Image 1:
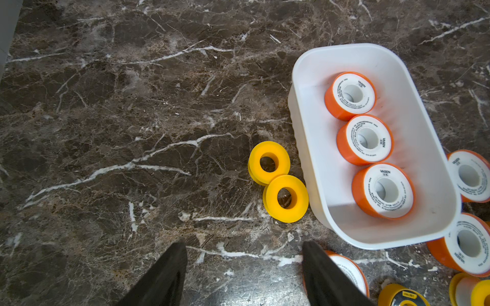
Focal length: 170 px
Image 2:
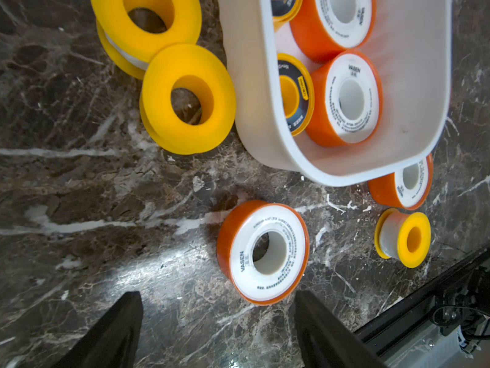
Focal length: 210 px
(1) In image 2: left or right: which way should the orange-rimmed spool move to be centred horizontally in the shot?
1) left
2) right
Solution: 1) left
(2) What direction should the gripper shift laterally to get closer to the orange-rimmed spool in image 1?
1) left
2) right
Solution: 2) right
